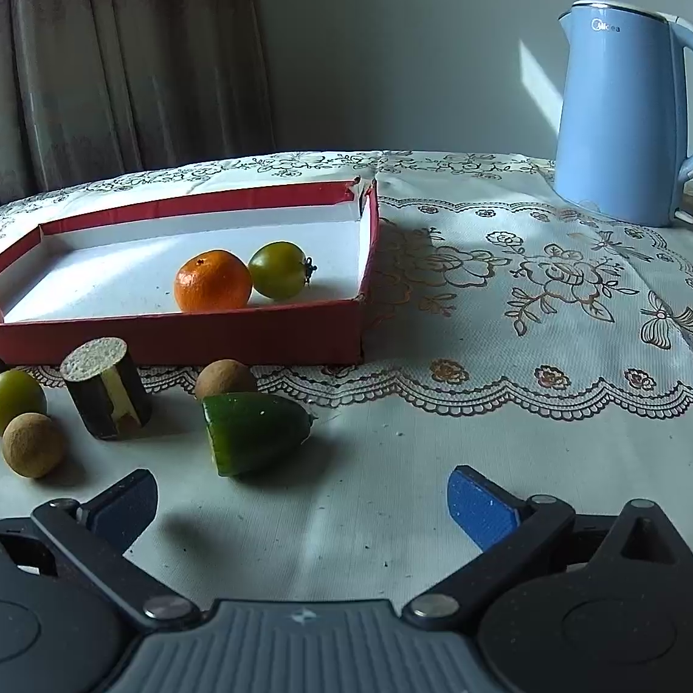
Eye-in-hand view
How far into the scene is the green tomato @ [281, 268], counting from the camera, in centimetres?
It's 25.2 centimetres away.
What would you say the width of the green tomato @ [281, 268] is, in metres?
Best guess: 0.034 metres.
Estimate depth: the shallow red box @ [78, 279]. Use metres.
About 0.334 metres.
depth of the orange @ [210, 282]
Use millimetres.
I'd say 234 millimetres.
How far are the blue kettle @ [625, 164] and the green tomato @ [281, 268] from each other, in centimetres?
Around 36.4 centimetres.
